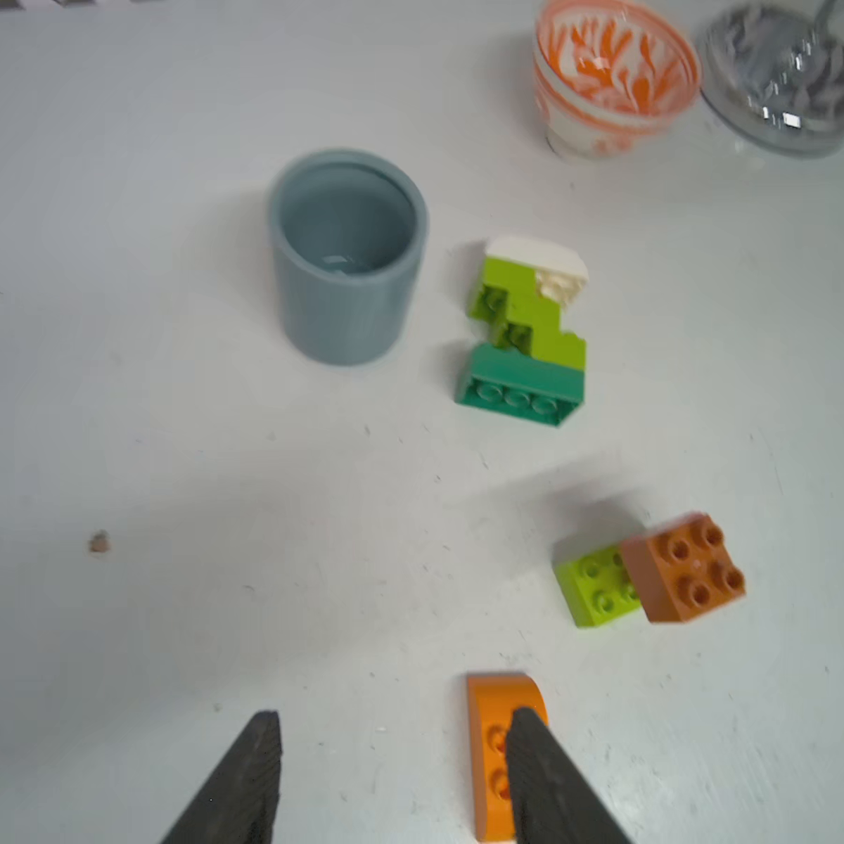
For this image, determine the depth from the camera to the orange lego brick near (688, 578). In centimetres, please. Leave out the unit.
18.1
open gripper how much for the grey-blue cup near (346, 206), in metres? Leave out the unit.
0.067
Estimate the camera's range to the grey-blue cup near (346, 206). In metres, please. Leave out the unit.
0.249
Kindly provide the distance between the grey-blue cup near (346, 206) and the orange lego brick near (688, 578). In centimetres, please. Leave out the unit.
22.4
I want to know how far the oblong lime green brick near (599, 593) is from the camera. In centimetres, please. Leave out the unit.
23.2
